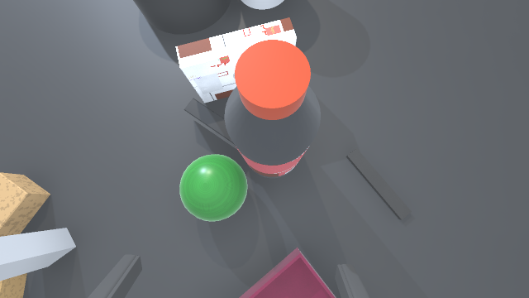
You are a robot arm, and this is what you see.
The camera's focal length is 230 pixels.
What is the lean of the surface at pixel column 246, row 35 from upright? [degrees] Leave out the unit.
90

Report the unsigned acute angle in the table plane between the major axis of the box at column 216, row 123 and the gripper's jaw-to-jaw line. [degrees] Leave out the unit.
32

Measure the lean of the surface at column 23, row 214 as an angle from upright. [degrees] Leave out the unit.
0

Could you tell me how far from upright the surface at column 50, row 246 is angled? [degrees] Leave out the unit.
0

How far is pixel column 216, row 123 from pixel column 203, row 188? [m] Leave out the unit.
0.066

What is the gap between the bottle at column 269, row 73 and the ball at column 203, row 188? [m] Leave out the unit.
0.006

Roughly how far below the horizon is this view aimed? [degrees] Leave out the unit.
77

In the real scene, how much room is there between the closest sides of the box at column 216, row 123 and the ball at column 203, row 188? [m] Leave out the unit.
0.013

